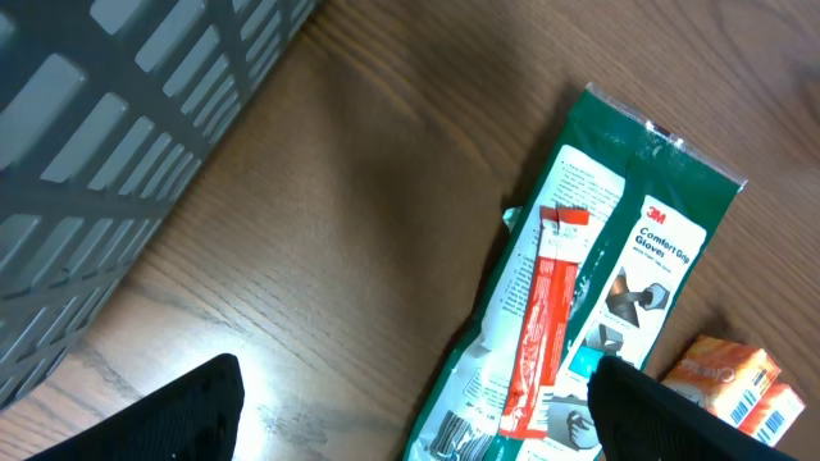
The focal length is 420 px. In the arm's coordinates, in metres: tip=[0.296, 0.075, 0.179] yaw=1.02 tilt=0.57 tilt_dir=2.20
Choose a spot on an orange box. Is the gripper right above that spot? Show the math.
Orange box: at (724, 373)
Going straight down, the gripper lands at: (343, 299)
Gap right in the image: about 0.262 m
Gap up in the image: about -0.052 m
Image right, in the arm's axes = (cos(yaw), sin(yaw)) = (cos(1.02), sin(1.02)) = (0.523, 0.852)
Image up, in the arm's axes = (-sin(yaw), cos(yaw)) = (-0.852, 0.523)
Move = gap right * image right + gap up * image up = 0.262 * (0.523, 0.852) + (-0.052) * (-0.852, 0.523) = (0.181, 0.196) m
New position = tip + move = (0.296, 0.075) + (0.181, 0.196) = (0.477, 0.271) m
Length of the move = sqrt(0.181^2 + 0.196^2) = 0.267 m
Lined up (within 0.02 m)? 0.267 >= 0.02, so no
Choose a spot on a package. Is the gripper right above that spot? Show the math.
Package: at (624, 173)
Going straight down, the gripper lands at: (343, 299)
Gap right in the image: about 0.178 m
Gap up in the image: about 0.085 m
Image right, in the arm's axes = (cos(yaw), sin(yaw)) = (cos(1.02), sin(1.02)) = (0.523, 0.852)
Image up, in the arm's axes = (-sin(yaw), cos(yaw)) = (-0.852, 0.523)
Move = gap right * image right + gap up * image up = 0.178 * (0.523, 0.852) + 0.085 * (-0.852, 0.523) = (0.021, 0.196) m
New position = tip + move = (0.296, 0.075) + (0.021, 0.196) = (0.317, 0.271) m
Length of the move = sqrt(0.021^2 + 0.196^2) = 0.197 m
Lined up (within 0.02 m)? 0.197 >= 0.02, so no
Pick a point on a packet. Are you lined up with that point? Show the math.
Packet: at (778, 409)
Going straight down, the gripper lands at: (343, 299)
Gap right in the image: about 0.295 m
Gap up in the image: about -0.075 m
Image right, in the arm's axes = (cos(yaw), sin(yaw)) = (cos(1.02), sin(1.02)) = (0.523, 0.852)
Image up, in the arm's axes = (-sin(yaw), cos(yaw)) = (-0.852, 0.523)
Move = gap right * image right + gap up * image up = 0.295 * (0.523, 0.852) + (-0.075) * (-0.852, 0.523) = (0.218, 0.212) m
New position = tip + move = (0.296, 0.075) + (0.218, 0.212) = (0.514, 0.287) m
Length of the move = sqrt(0.218^2 + 0.212^2) = 0.304 m
Lined up (within 0.02 m)? 0.304 >= 0.02, so no
